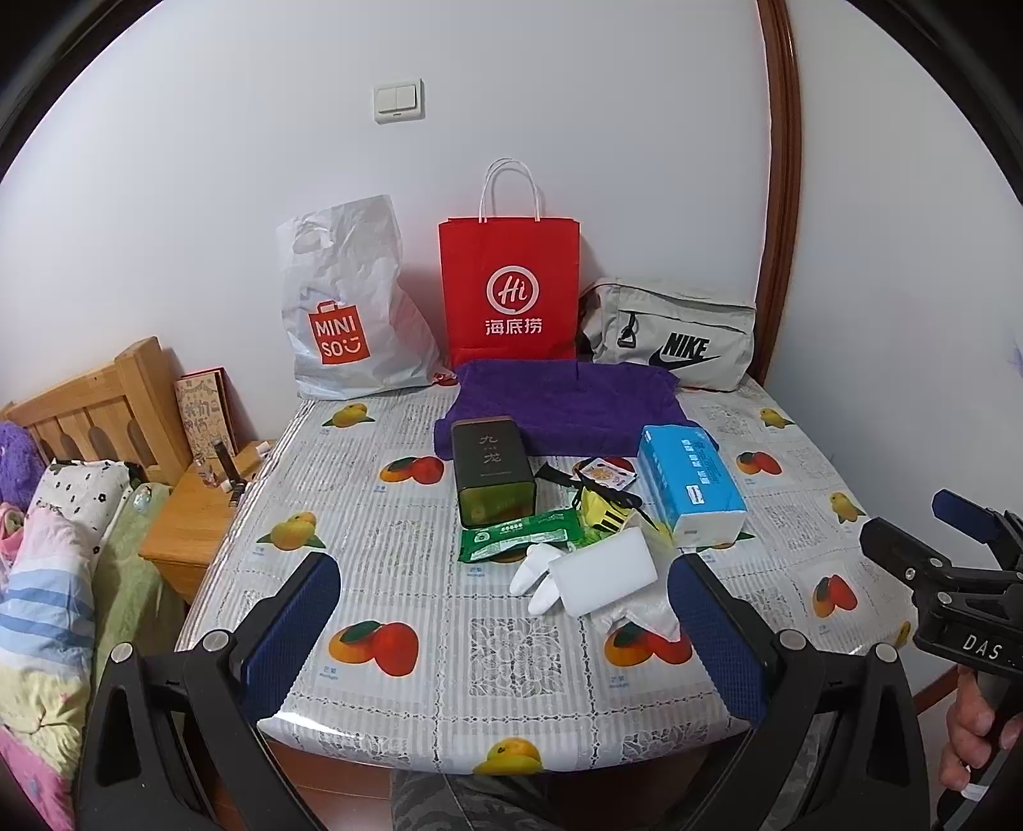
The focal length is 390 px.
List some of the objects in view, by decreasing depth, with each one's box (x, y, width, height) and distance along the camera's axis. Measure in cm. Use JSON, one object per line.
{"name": "white Nike bag", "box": [581, 280, 174, 111], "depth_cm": 63.0}
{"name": "red paper bag", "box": [439, 159, 140, 208], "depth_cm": 60.7}
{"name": "purple towel", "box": [434, 359, 260, 101], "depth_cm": 60.4}
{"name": "wooden nightstand", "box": [139, 442, 123, 162], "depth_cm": 58.0}
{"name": "white plastic bag", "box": [277, 196, 165, 204], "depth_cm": 53.6}
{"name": "green packet", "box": [458, 508, 124, 55], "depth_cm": 38.0}
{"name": "blue tissue box", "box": [638, 425, 109, 122], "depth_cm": 37.7}
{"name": "white plastic bag", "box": [590, 511, 90, 130], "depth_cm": 31.9}
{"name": "white sponge", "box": [549, 527, 109, 90], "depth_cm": 30.1}

